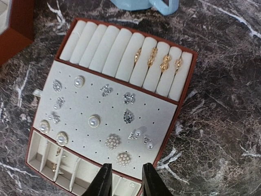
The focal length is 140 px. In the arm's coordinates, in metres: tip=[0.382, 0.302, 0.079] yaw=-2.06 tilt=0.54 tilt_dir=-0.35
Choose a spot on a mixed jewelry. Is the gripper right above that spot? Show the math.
Mixed jewelry: pixel (94, 120)
Where the gripper would land: (130, 153)
Offset right in the picture ≈ -0.036 m
Offset up in the picture ≈ 0.034 m
Picture right, in the arm's axes = (cos(yaw), sin(yaw)) = (cos(-2.06), sin(-2.06)) = (-0.470, -0.883)
Picture up, in the arm's axes = (-sin(yaw), cos(yaw)) = (0.883, -0.470)
Move = offset right × picture right + offset up × picture up = -0.036 × (-0.470, -0.883) + 0.034 × (0.883, -0.470) = (0.047, 0.016) m
New position = tip + move = (0.382, 0.302) + (0.047, 0.016) = (0.429, 0.318) m
Length of the move = √(0.047² + 0.016²) = 0.050 m
Lined up (within 0.02 m)? 0.050 ≥ 0.02, so no
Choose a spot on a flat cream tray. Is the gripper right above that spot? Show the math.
Flat cream tray: pixel (161, 116)
Where the gripper would land: (130, 153)
Offset right in the picture ≈ 0.030 m
Offset up in the picture ≈ 0.037 m
Picture right, in the arm's axes = (cos(yaw), sin(yaw)) = (cos(-2.06), sin(-2.06)) = (-0.470, -0.883)
Picture up, in the arm's axes = (-sin(yaw), cos(yaw)) = (0.883, -0.470)
Move = offset right × picture right + offset up × picture up = 0.030 × (-0.470, -0.883) + 0.037 × (0.883, -0.470) = (0.019, -0.044) m
New position = tip + move = (0.382, 0.302) + (0.019, -0.044) = (0.401, 0.258) m
Length of the move = √(0.019² + (-0.044)²) = 0.048 m
Lined up (within 0.02 m)? 0.048 ≥ 0.02, so no
